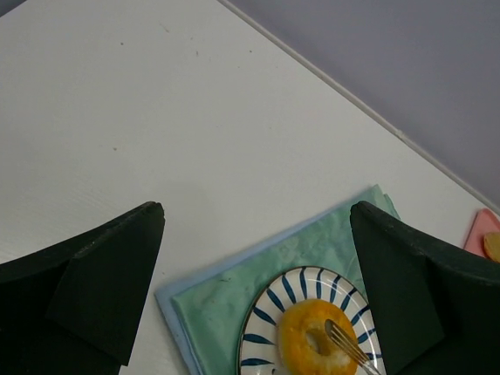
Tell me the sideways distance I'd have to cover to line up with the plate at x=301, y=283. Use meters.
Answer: Right: 0.043 m.
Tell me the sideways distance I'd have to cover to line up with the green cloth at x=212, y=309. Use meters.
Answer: Left: 0.051 m.
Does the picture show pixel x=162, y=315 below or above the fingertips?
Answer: Below.
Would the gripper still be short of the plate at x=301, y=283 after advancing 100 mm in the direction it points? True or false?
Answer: False.
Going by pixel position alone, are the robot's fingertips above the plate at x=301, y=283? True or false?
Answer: True.
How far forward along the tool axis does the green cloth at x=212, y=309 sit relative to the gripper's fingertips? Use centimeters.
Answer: 2.3 cm.
